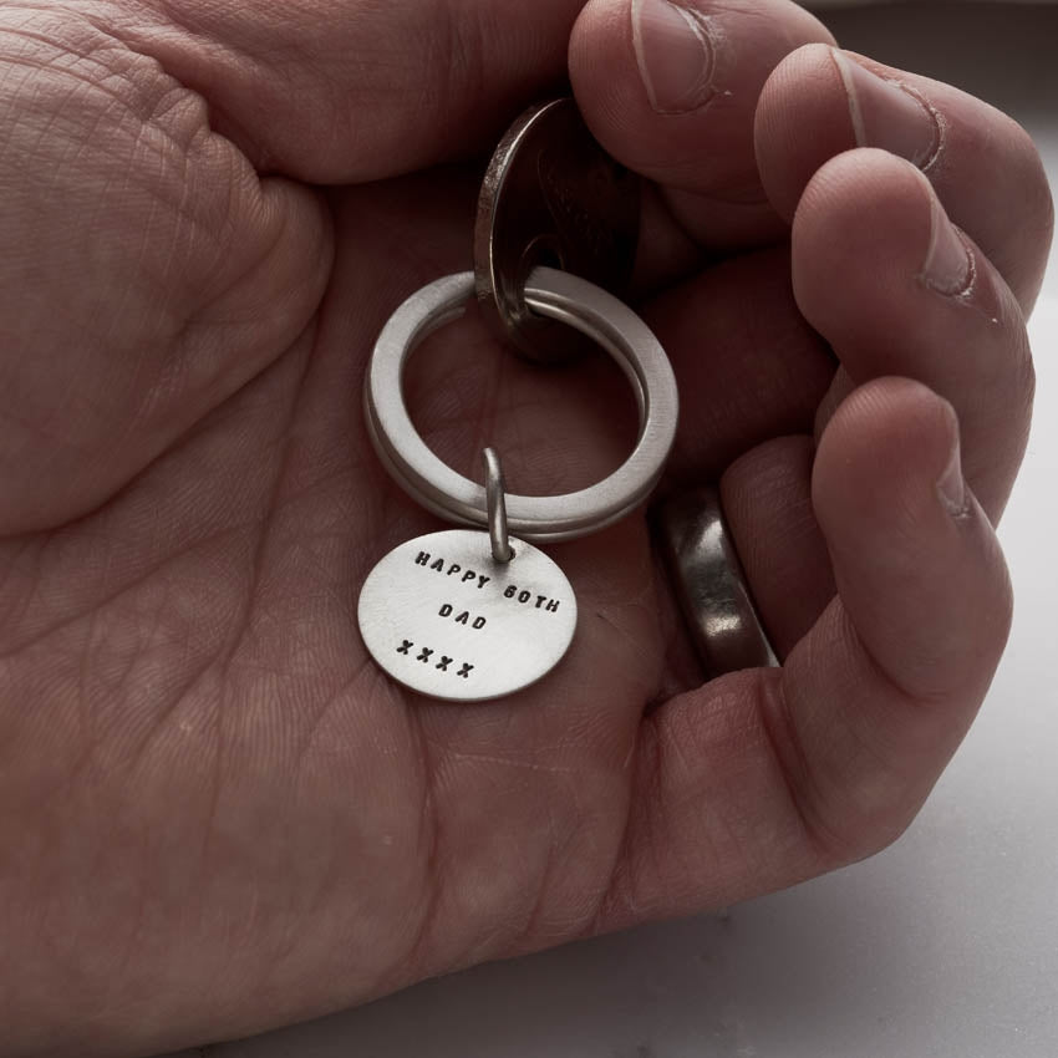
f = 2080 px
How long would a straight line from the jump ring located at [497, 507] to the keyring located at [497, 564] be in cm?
0.6cm.
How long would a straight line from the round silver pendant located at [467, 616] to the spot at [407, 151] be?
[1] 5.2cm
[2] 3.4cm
1
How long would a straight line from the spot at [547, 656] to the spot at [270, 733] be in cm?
2.7cm.
